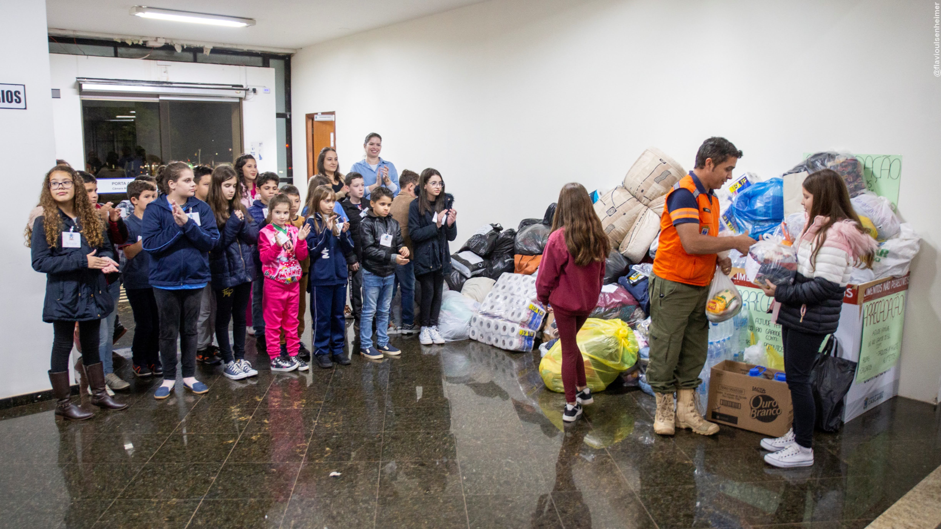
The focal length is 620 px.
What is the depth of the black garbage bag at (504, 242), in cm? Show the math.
Opposite edges: (512, 228), (512, 257)
True size ≈ 29.2 cm
Size in pixels = 257 - 228 = 29 px
Distance = focal length · true size / size in pixels = 620 · 29.2 / 29 = 624.3 cm
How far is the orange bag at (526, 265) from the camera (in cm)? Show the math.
Opposite edges: (513, 259), (541, 259)
True size ≈ 26.3 cm
Size in pixels = 541 - 513 = 28 px
Distance = focal length · true size / size in pixels = 620 · 26.3 / 28 = 582.4 cm
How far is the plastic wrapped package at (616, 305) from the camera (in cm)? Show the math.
Opposite edges: (589, 315), (644, 315)
True size ≈ 42.1 cm
Size in pixels = 644 - 589 = 55 px
Distance = focal length · true size / size in pixels = 620 · 42.1 / 55 = 474.6 cm
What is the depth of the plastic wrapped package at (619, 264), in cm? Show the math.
Opposite edges: (623, 255), (603, 284)
True size ≈ 28.9 cm
Size in pixels = √((623 - 603)² + (284 - 255)²) = 35 px
Distance = focal length · true size / size in pixels = 620 · 28.9 / 35 = 511.9 cm
